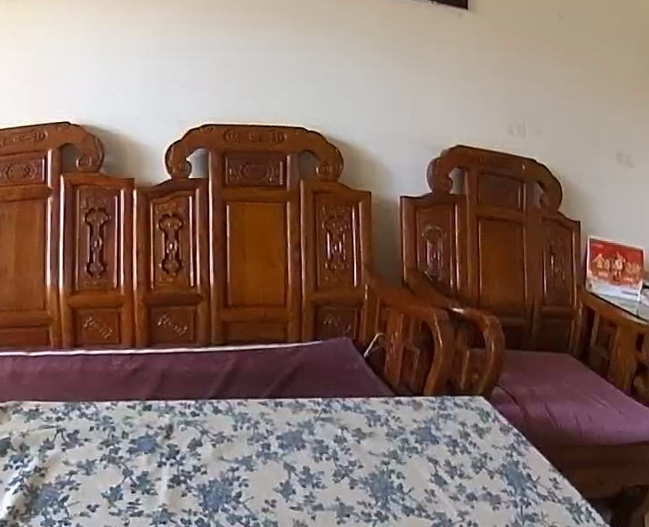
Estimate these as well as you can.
Prompt: Find the distance between the surface at (17, 16) and the camera. Use a full sentence.
Response: Seen from the camera, the surface at (17, 16) lies at a depth of 1.4 m.

Prompt: Find which of the surface at (598, 478) and the surface at (150, 107) lies farther from the camera. Use a full sentence.
Response: As for the surface at (598, 478) and the surface at (150, 107), the farther away is the surface at (150, 107).

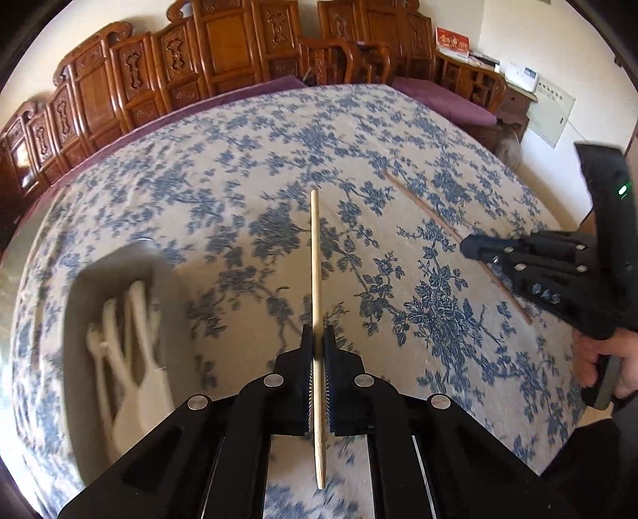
Prompt: Find the distance between the surface at (229, 179) and the camera. Use a full sentence.
Response: Seen from the camera, the surface at (229, 179) lies at a depth of 0.3 m.

Prompt: Find which of the surface at (341, 121) and the surface at (146, 210) lies farther from the camera. Use a full sentence.
Response: As for the surface at (341, 121) and the surface at (146, 210), the farther away is the surface at (341, 121).

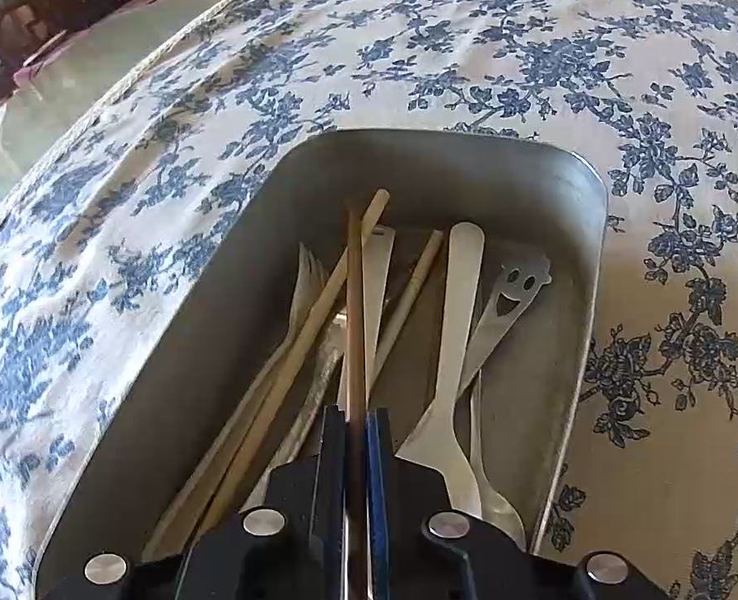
Prompt: Find the distance between the surface at (206, 157) and the camera. Use a full sentence.
Response: Seen from the camera, the surface at (206, 157) lies at a depth of 0.3 m.

Prompt: Find which of the surface at (148, 414) and the surface at (682, 38) lies farther from the camera. Use a full sentence.
Response: As for the surface at (148, 414) and the surface at (682, 38), the farther away is the surface at (682, 38).

